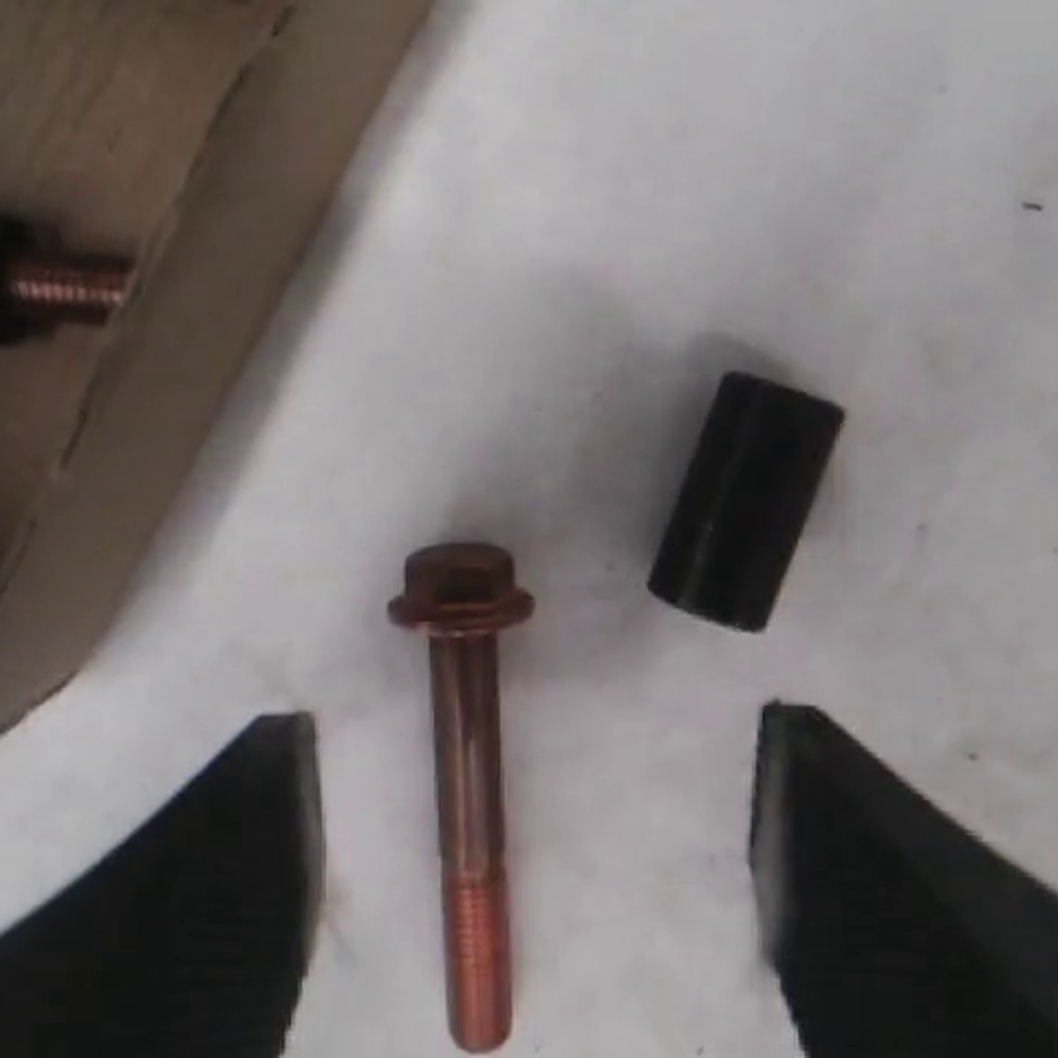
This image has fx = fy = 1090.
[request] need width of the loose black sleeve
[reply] A gripper closing on the loose black sleeve needs an opening of about 1.7 cm.
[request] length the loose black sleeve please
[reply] Based on the photo, the length of the loose black sleeve is estimated at 3.2 cm.
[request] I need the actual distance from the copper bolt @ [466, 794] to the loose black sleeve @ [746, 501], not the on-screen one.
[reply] The copper bolt and the loose black sleeve are 5.5 cm apart.
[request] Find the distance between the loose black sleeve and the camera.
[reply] Looking through the camera, the loose black sleeve is about 14.2 cm away.
